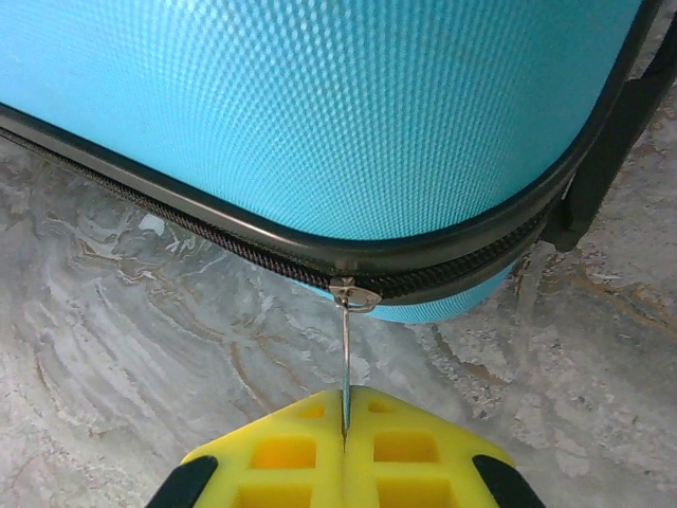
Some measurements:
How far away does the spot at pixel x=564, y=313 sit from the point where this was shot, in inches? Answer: about 7.0 inches
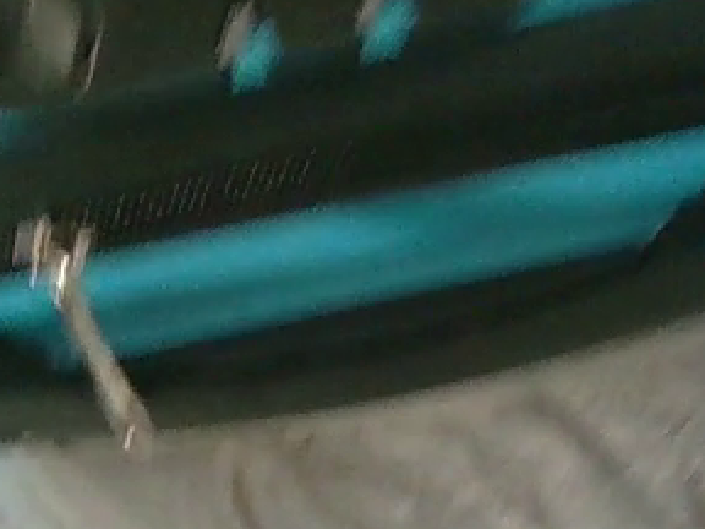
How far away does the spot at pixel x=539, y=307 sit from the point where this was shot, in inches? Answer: about 6.9 inches
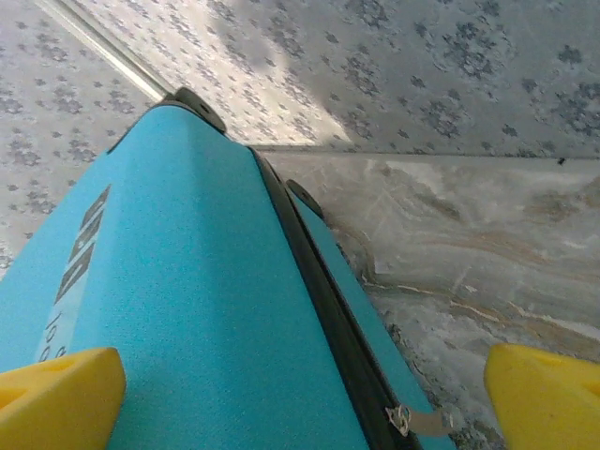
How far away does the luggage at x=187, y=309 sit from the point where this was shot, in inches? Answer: about 4.9 inches
